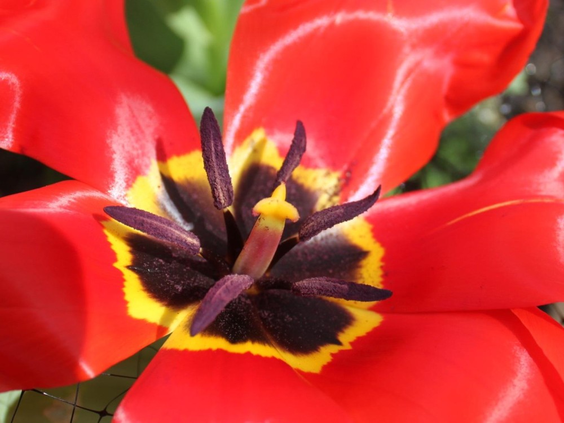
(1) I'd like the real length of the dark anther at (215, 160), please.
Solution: Probably 1.7 centimetres.
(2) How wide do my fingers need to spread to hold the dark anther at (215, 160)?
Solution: That'd be about 0.3 centimetres.
